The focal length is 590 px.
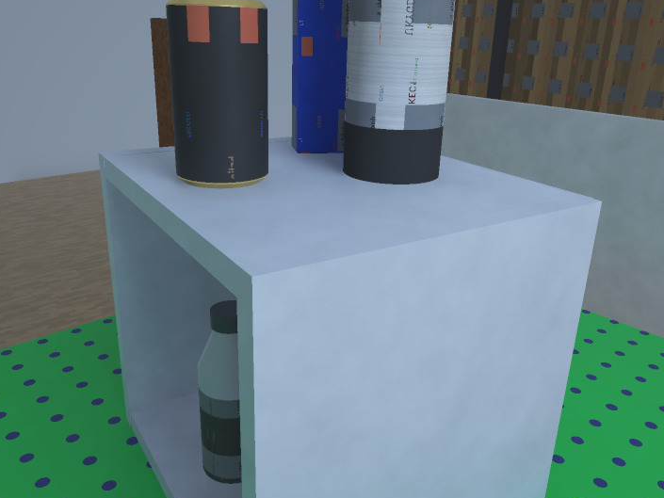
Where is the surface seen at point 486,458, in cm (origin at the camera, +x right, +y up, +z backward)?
(11.1, -15.1, -42.5)

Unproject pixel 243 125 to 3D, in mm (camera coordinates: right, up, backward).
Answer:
(-59, 82, -391)

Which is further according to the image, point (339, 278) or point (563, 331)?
point (563, 331)

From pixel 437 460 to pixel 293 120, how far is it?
0.313 m

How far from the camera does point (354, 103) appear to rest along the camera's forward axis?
0.426 metres

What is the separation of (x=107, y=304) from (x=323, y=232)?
253.8 centimetres

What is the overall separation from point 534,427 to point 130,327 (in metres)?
0.360

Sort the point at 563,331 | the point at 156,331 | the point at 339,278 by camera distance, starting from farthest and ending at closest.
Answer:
the point at 156,331 → the point at 563,331 → the point at 339,278

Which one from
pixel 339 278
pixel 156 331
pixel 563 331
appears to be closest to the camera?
pixel 339 278

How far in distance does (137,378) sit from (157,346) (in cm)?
3.6

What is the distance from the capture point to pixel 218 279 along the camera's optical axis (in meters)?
0.304

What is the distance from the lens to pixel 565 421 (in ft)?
2.001

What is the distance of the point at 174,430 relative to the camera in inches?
21.77

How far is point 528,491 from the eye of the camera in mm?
477

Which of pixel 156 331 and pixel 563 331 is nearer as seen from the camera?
pixel 563 331

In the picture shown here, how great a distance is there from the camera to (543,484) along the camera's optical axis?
488 mm

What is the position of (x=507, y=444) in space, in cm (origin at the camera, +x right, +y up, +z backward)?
(12.9, -14.5, -43.5)

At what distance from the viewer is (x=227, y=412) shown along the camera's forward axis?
448 mm

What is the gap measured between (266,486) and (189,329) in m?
0.292

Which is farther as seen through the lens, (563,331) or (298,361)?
(563,331)

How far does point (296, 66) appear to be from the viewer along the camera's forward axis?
0.504m

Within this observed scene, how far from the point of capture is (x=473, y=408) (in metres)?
0.396

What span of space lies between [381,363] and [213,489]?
0.232 metres
